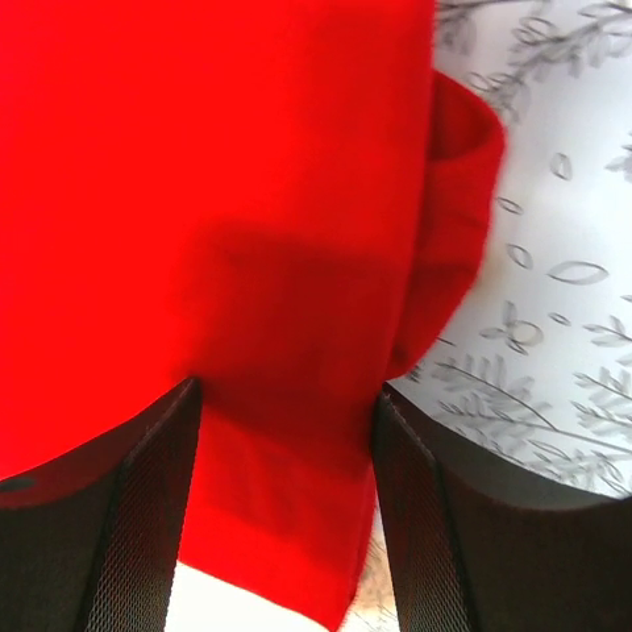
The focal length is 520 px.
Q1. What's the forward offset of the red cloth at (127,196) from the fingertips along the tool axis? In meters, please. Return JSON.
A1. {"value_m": 0.037}

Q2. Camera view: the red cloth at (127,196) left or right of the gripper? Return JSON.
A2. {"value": "left"}

